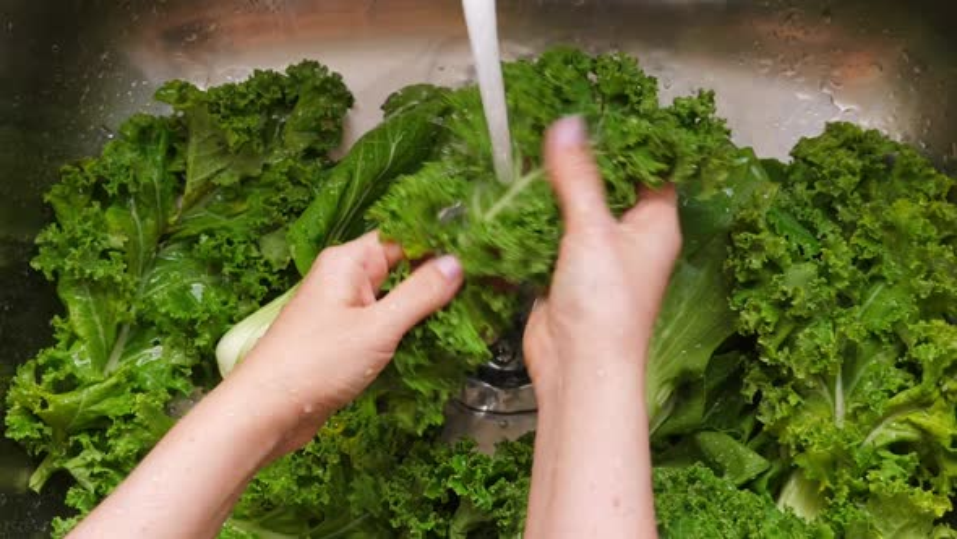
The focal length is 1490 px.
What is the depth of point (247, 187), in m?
0.94
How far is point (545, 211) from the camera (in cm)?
73.1
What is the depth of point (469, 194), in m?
0.74
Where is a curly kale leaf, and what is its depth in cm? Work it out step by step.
Location: (166, 263)
Endpoints: (33, 487), (305, 62)
Span in the image = sqrt((305 - 33)^2 + (487 - 62)^2) = 505 px
Actual span ≈ 31.0 cm
Depth = focal length * actual span / span in the image = 1490 * 31.0 / 505 = 91.5 cm
